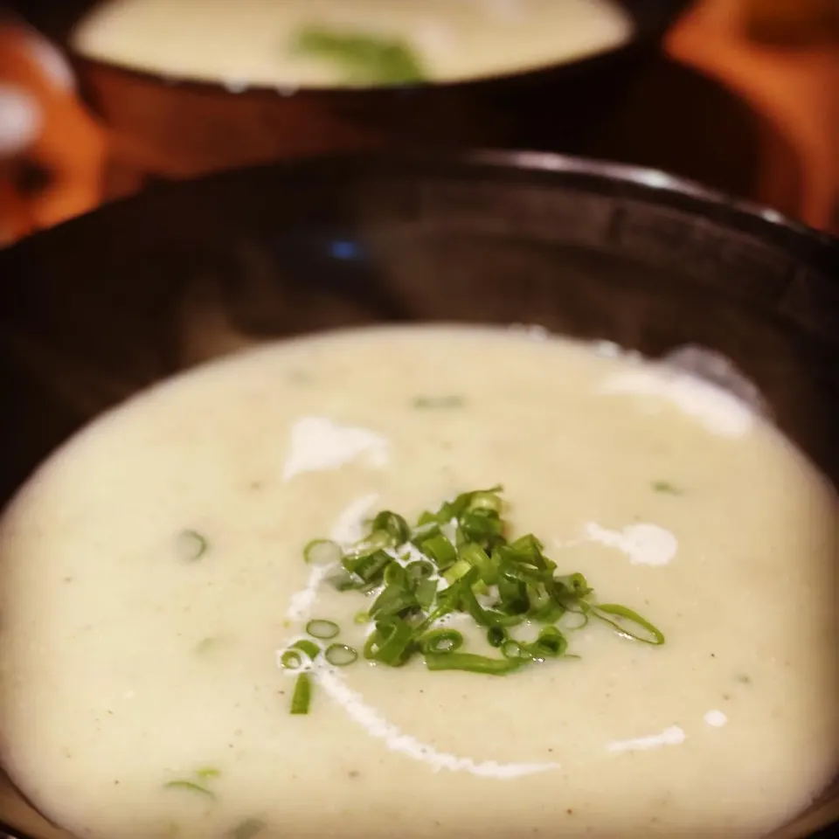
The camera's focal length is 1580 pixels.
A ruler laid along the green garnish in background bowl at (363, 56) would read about 3.2 cm.
